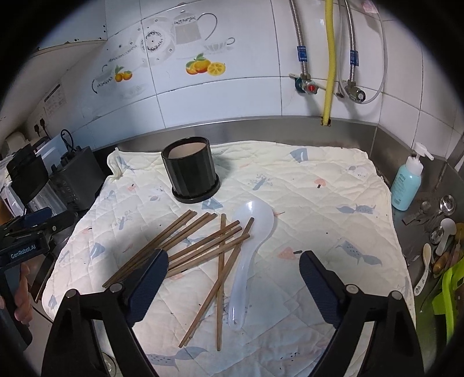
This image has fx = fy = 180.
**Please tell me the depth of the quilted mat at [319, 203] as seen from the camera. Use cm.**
32.7 cm.

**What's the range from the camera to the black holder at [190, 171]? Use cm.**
33.0 cm.

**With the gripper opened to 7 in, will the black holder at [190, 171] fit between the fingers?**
Yes.

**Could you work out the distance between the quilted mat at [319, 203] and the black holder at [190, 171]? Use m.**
0.260 m.

